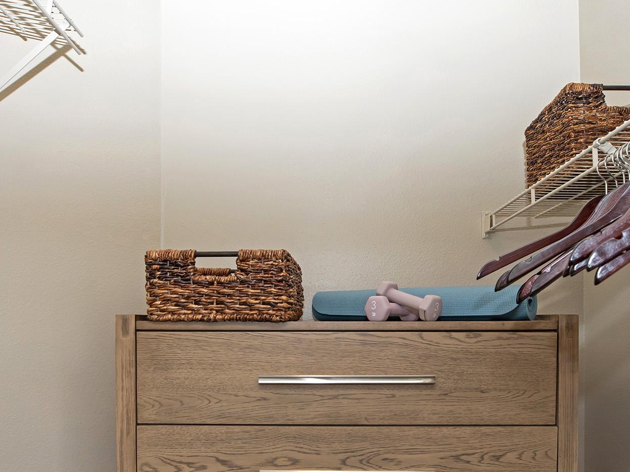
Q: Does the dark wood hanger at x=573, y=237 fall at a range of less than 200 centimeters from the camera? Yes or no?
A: Yes.
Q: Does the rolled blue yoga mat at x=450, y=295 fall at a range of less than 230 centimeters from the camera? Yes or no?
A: Yes.
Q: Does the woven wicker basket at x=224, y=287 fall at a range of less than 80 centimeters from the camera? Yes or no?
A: No.
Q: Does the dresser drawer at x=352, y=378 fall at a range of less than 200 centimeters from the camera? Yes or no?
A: Yes.
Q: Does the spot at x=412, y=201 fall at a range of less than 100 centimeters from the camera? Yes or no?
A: No.
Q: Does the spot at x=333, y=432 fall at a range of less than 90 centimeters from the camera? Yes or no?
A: No.
